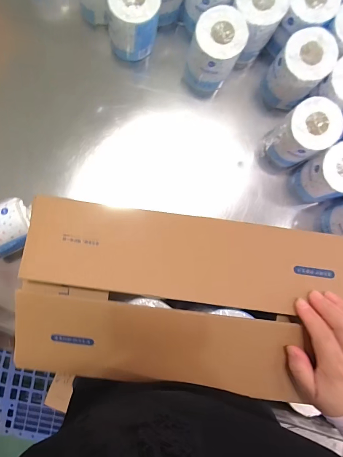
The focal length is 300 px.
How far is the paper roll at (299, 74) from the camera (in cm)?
60.1
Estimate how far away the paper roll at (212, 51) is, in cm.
61.2
